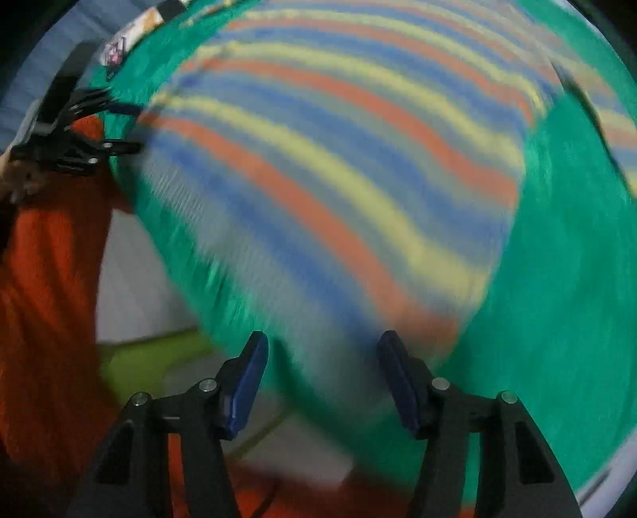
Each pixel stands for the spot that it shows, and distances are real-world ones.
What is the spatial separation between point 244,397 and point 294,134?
0.136m

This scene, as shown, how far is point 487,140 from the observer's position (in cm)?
10.3

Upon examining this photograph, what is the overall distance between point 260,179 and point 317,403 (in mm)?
126

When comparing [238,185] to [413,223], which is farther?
[238,185]

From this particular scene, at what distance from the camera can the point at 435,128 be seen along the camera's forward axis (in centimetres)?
11.1

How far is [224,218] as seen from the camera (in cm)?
13.2

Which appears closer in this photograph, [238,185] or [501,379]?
[501,379]

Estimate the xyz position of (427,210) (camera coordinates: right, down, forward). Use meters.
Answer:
(0.052, -0.031, 0.109)

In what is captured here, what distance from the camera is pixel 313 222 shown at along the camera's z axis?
0.394 feet

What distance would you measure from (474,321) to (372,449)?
8.8 cm

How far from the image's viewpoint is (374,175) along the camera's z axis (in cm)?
11.6

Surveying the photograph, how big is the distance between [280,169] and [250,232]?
3.9cm

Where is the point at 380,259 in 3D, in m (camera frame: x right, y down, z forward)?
(0.027, -0.006, 0.112)

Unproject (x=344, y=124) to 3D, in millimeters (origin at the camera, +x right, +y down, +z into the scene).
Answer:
(13, -86, 122)

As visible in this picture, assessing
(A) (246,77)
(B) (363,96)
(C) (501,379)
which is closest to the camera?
(C) (501,379)

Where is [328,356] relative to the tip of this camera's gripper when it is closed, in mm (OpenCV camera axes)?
(2, 4, -15)

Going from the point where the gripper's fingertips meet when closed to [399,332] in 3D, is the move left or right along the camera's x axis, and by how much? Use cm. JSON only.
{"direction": "right", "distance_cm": 3.5}

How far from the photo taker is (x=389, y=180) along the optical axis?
0.374 feet

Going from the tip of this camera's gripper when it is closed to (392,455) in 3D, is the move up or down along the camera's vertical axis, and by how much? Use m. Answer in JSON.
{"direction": "down", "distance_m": 0.065}

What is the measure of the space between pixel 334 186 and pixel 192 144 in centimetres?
11.8

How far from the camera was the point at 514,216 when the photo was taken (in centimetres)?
9.8

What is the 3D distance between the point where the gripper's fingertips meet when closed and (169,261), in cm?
11.3

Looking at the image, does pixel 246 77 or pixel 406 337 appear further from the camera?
pixel 246 77

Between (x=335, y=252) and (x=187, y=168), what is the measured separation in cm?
12.3

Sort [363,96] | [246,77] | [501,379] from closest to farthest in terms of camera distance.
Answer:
1. [501,379]
2. [363,96]
3. [246,77]

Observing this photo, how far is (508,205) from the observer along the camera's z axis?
0.326 ft

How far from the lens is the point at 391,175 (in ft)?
0.374
